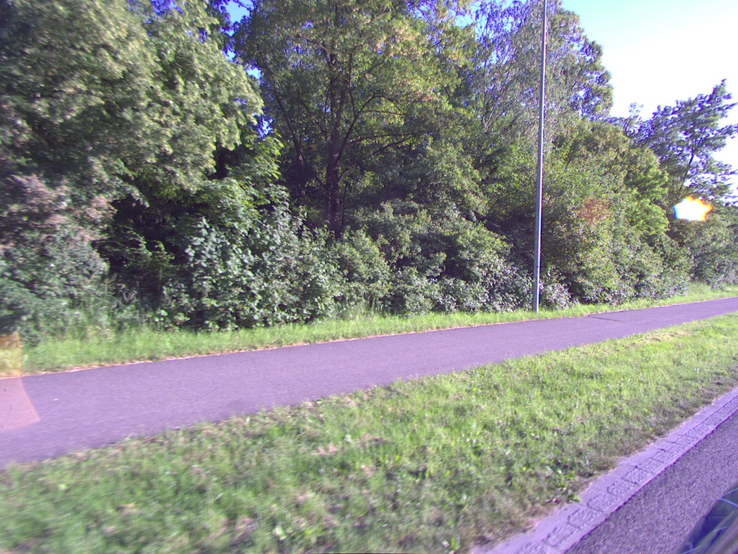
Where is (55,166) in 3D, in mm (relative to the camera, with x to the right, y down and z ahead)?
(-5142, -1743, 7430)

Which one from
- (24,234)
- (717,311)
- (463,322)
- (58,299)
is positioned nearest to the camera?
(24,234)

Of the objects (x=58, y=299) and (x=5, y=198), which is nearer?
(x=5, y=198)

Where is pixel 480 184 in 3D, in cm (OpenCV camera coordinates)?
(383, -304, 1566)

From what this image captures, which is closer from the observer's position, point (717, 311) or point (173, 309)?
point (173, 309)

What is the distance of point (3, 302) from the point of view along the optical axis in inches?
261

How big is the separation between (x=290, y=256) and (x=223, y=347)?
10.4 feet

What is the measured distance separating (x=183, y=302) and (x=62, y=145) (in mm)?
3330

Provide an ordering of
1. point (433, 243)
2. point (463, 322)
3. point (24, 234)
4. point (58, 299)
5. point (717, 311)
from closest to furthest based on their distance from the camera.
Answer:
point (24, 234) → point (58, 299) → point (463, 322) → point (433, 243) → point (717, 311)

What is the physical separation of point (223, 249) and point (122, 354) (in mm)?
3212

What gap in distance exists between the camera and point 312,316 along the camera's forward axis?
10.2 metres

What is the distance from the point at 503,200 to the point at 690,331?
755 cm

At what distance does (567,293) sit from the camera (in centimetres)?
1616

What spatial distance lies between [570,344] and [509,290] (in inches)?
204

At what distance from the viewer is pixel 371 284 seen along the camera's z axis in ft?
36.7

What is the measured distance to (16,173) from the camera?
7102 mm

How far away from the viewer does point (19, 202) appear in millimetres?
7236

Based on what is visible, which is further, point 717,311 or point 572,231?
point 717,311

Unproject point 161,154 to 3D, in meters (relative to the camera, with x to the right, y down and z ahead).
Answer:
(-3.56, -2.01, 7.79)

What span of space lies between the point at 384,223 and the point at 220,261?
608 cm

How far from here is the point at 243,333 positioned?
8418mm

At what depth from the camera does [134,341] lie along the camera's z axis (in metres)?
7.19

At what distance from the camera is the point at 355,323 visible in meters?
10.1
